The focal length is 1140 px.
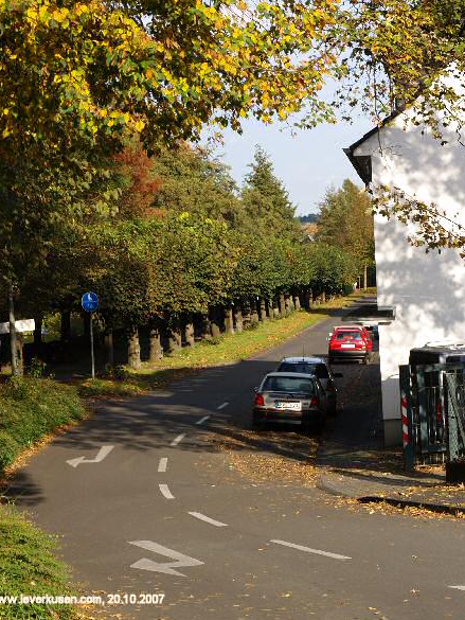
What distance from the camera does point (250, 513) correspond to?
55.9ft

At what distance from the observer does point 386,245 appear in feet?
93.4

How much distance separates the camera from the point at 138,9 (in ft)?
43.2

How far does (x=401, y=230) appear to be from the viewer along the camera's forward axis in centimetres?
2832

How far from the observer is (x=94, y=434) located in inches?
1149

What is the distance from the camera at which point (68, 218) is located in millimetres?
26469

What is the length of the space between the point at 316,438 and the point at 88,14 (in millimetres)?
18560

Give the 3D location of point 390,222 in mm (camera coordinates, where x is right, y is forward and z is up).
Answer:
(3924, 28354, 2186)

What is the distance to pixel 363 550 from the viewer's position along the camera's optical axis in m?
13.1

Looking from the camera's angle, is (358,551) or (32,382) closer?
(358,551)

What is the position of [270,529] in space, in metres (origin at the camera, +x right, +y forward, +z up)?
(0.51, 15.26, -2.92)

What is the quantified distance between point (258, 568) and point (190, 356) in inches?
1830

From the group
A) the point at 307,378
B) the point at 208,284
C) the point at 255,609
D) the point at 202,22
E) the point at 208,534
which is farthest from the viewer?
the point at 208,284

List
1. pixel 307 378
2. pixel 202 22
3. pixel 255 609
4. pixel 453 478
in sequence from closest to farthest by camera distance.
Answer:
pixel 255 609 → pixel 202 22 → pixel 453 478 → pixel 307 378

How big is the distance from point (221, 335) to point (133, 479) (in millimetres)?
50093

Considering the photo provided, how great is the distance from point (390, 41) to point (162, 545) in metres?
8.10

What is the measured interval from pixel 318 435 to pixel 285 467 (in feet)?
21.6

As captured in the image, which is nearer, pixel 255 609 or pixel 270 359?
pixel 255 609

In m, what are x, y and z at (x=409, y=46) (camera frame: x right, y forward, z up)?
(2.64, 17.00, 3.94)

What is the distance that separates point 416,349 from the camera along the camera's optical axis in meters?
24.5

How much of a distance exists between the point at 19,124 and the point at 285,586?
6.53 meters

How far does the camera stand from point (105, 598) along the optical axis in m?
10.7

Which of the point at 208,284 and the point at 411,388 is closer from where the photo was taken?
the point at 411,388
